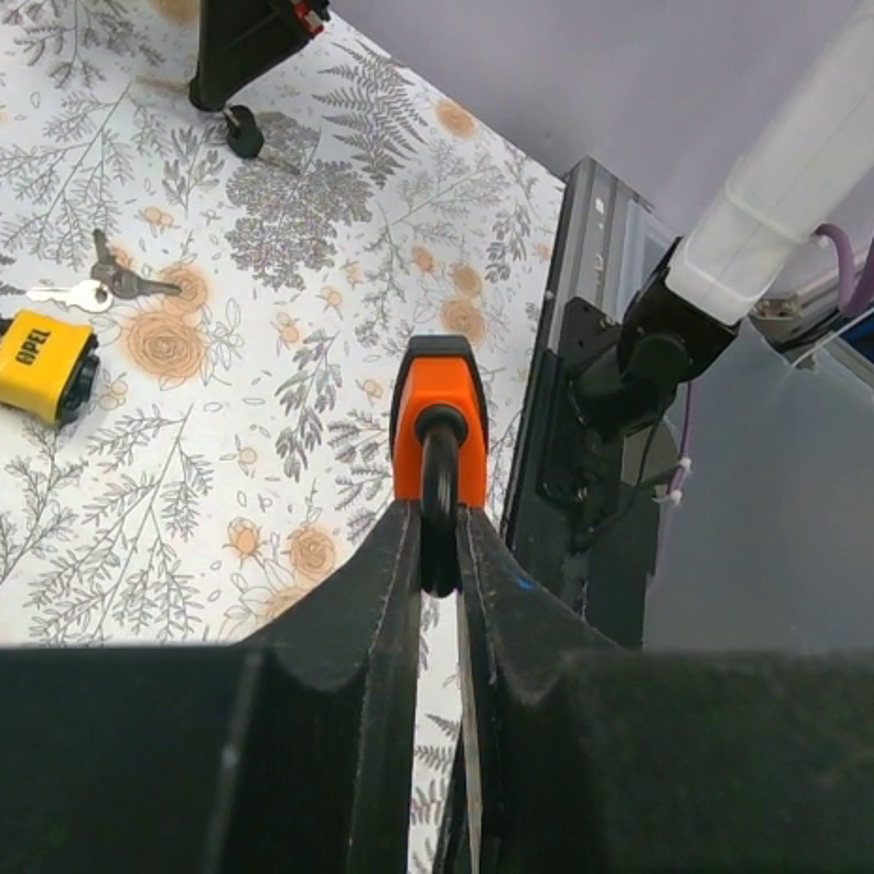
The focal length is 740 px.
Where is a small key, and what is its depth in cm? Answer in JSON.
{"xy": [91, 296], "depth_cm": 39.4}
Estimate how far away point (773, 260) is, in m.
0.424
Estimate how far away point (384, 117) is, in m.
0.593
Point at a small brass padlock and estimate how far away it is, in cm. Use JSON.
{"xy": [40, 371], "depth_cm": 33.8}
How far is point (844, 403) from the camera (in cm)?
83.8
